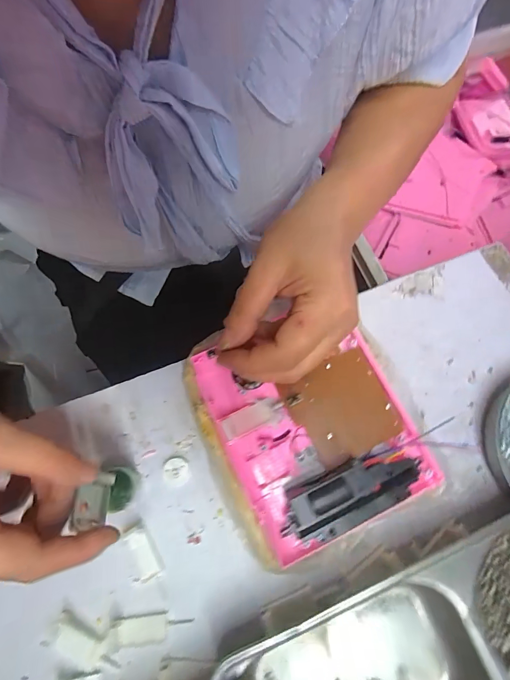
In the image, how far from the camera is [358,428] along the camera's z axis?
0.838 feet

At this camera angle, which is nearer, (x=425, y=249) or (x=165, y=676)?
(x=165, y=676)

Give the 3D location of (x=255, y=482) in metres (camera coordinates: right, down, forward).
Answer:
(0.001, 0.107, 0.253)

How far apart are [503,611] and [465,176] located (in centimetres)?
69.6

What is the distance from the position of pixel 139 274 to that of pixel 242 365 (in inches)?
8.71

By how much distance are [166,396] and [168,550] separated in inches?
4.78

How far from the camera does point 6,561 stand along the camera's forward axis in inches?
6.21

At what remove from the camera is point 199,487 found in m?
0.279

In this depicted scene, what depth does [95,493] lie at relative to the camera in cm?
20.6

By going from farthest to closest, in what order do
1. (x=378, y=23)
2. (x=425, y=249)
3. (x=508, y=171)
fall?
(x=508, y=171)
(x=425, y=249)
(x=378, y=23)

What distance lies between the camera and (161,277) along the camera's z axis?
0.370m

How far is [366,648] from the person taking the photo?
24.1cm

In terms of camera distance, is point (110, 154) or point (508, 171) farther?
point (508, 171)

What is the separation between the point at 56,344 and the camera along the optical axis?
772mm

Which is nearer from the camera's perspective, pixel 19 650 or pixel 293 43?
pixel 293 43

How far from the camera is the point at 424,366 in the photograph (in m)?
0.306

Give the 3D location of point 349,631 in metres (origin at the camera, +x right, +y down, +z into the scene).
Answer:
(0.069, 0.214, 0.245)

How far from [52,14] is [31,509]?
0.847 ft

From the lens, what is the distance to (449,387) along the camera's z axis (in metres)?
0.302

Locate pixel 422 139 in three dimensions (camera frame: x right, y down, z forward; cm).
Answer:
(13.9, -16.7, 28.3)

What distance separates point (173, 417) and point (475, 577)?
0.815 feet

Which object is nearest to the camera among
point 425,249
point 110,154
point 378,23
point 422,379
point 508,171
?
point 110,154

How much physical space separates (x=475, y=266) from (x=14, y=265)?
2.521ft
